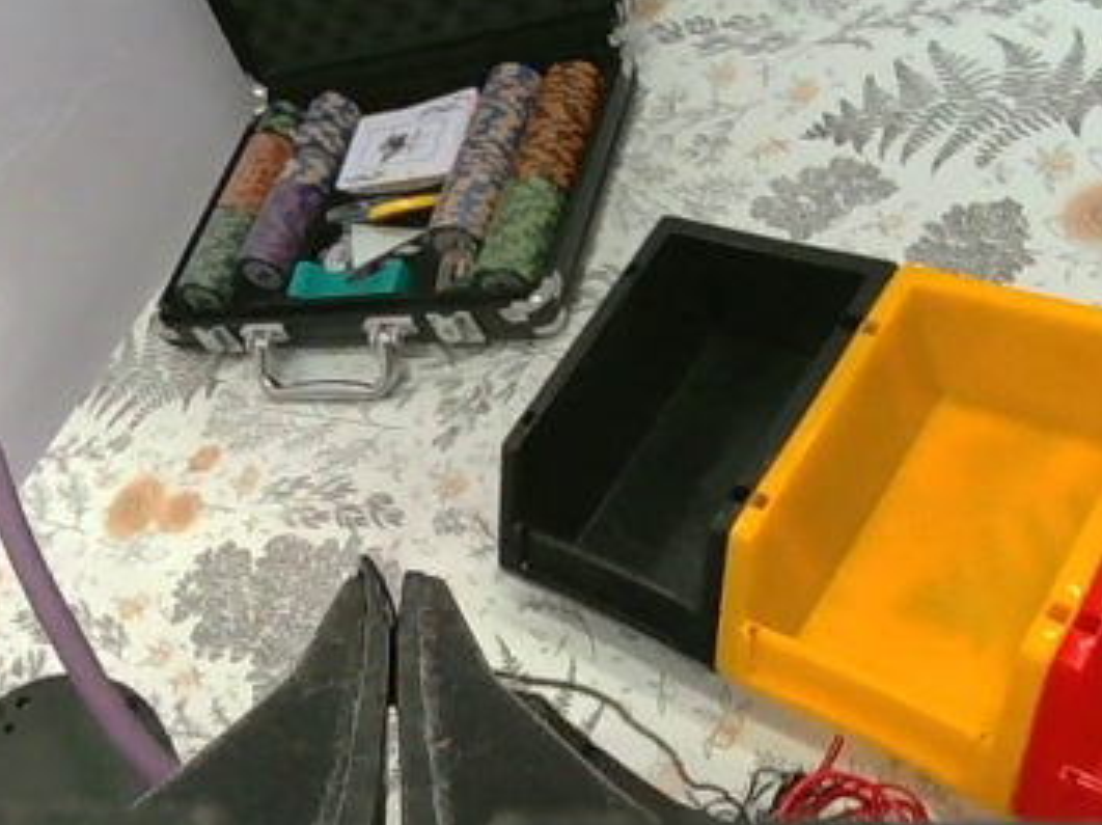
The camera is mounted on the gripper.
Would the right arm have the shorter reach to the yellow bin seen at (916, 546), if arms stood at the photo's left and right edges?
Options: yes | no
yes

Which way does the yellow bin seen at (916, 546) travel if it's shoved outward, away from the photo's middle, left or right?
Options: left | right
right

